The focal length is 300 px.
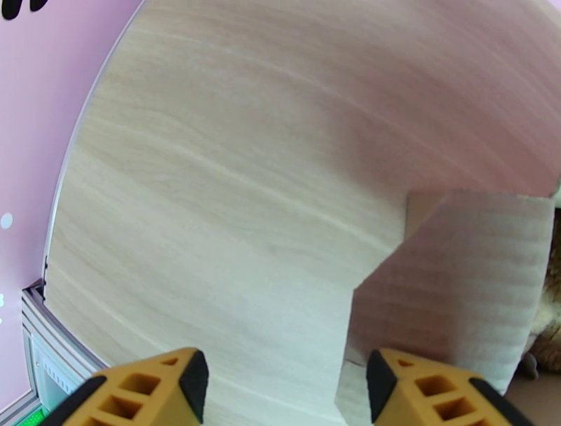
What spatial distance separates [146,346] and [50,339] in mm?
203

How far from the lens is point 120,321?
0.855 ft

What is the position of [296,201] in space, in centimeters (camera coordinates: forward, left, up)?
(22.7, -0.9, 1.3)

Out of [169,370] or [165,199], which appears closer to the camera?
[169,370]

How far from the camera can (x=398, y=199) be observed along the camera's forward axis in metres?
0.22

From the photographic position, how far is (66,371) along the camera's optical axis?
0.949 feet

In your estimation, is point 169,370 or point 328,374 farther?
point 328,374

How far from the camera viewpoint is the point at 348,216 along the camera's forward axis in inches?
8.82

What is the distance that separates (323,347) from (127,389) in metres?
0.20

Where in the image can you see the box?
(463,279)

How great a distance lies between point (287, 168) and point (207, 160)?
0.216 feet

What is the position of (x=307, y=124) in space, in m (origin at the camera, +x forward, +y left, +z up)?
(0.220, -0.017, 0.073)

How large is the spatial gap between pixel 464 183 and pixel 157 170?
0.26m

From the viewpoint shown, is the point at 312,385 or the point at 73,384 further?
the point at 73,384

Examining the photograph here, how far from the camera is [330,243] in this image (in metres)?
0.23

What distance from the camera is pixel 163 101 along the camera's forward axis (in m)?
0.23

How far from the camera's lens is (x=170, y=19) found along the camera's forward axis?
222 mm

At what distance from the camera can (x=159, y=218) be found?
0.24 meters

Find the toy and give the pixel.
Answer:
[548,309]
